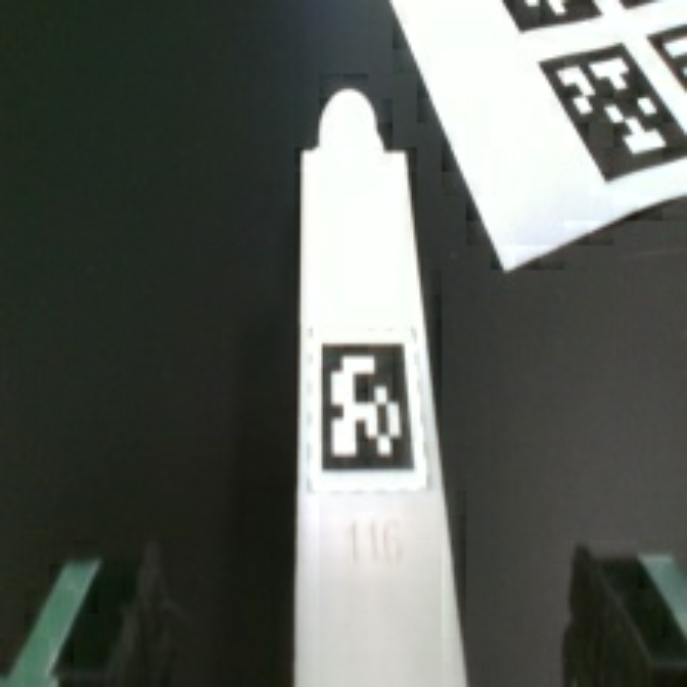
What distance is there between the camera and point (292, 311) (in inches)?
6.31

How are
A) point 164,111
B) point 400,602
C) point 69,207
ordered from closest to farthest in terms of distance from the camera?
1. point 400,602
2. point 69,207
3. point 164,111

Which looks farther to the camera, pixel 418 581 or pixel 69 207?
pixel 69 207

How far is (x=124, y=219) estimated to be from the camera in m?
0.17

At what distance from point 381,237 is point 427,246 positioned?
0.05 meters

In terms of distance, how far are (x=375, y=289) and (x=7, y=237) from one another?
134 millimetres

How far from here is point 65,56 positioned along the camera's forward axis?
8.27 inches

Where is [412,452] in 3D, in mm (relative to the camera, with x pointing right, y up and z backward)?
(14, -14, -105)

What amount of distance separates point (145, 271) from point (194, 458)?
49 mm

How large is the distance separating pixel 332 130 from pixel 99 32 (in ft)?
0.43

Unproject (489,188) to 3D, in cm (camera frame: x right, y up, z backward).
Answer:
(5.4, 3.2, -18.6)

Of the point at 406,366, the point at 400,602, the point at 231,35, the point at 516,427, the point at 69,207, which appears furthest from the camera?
the point at 231,35

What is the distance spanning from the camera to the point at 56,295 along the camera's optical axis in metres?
0.16

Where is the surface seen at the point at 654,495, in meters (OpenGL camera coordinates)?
(0.087, -0.025, -0.139)

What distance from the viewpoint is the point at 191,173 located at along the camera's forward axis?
18.4cm

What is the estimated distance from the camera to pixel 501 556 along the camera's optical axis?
13.0cm

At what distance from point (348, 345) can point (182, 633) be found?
2.24 inches

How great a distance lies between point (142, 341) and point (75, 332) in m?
0.02

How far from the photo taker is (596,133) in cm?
20.2

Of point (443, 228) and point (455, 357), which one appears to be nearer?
point (455, 357)

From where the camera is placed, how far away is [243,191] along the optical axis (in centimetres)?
18.1

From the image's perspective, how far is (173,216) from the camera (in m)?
0.17
